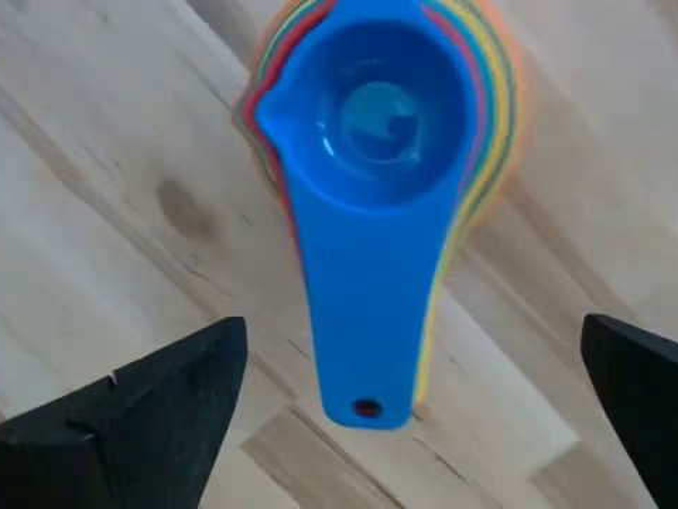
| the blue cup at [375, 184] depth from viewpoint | 13.0 cm. |
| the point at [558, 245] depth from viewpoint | 19.0 cm. |
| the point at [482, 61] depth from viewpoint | 12.0 cm. |
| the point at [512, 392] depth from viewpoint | 20.7 cm. |
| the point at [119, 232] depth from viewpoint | 22.3 cm. |
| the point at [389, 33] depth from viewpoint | 12.0 cm. |
